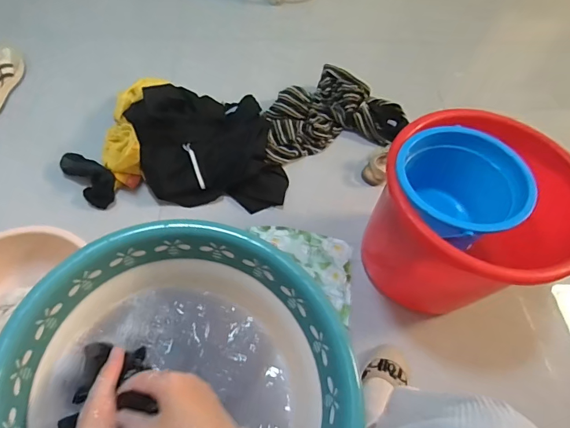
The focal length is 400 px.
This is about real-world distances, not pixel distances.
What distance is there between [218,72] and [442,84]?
1441mm

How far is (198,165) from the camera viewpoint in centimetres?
93.0

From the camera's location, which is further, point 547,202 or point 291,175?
point 291,175

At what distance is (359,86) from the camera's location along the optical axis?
44.49 inches

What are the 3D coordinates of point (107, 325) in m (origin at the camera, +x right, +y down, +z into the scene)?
(-0.232, 0.147, 0.498)

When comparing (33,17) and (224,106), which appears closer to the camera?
(224,106)

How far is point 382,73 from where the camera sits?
81.44 inches

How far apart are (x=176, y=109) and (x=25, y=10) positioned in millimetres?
976

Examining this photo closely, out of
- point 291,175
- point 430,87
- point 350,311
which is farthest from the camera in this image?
point 430,87

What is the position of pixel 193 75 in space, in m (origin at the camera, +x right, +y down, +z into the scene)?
(-0.284, -0.427, 1.206)

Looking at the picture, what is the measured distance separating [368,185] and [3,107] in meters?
1.013

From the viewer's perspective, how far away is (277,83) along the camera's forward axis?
1.275 metres

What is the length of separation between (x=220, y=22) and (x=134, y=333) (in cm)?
142.4

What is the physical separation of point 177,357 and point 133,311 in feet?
0.279

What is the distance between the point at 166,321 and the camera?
52.4 centimetres

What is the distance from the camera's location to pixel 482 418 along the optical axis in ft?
1.152

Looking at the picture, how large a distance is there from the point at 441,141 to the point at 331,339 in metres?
0.464

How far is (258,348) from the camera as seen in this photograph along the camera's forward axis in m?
0.538

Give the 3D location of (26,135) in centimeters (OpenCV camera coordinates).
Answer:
(-68.7, -21.0, 98.2)

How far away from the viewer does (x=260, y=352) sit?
21.12 inches

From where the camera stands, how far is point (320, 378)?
45.9cm

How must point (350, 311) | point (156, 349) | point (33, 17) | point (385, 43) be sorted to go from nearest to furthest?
point (156, 349)
point (350, 311)
point (33, 17)
point (385, 43)
